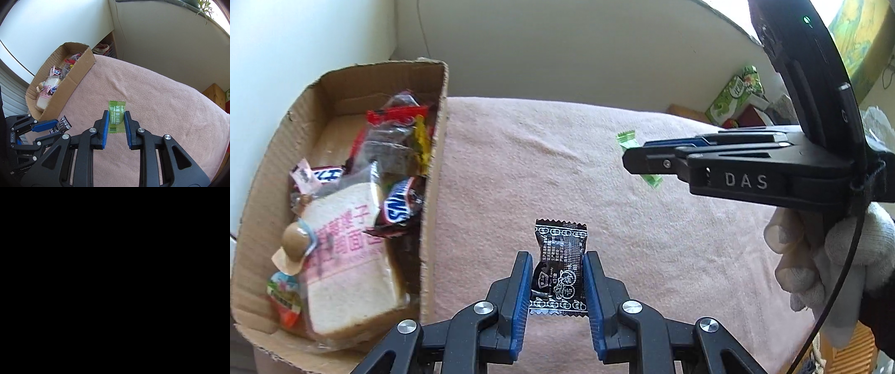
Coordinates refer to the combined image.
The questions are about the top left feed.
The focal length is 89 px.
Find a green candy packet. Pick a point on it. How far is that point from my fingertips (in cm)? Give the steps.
Where the fingertips would meet: at (116, 115), depth ≈ 12.9 cm
Green candy packet: at (117, 115), depth ≈ 11.8 cm
Ahead = object depth − fingertip depth = 11.8 − 12.9 = -1.1 cm
Right of the fingertips ≈ 0.1 cm
Down from the fingertips ≈ -0.4 cm
Straight-line distance = √(ahead² + right² + down²) = √((-1.1)² + 0.1² + (-0.4)²) = 1.2 cm
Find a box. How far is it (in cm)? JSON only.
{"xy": [75, 80], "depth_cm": 21.8}
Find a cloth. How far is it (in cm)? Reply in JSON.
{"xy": [158, 100], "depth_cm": 18.6}
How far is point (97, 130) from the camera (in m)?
0.079
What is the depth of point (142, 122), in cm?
17.4
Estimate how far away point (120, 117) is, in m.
0.117
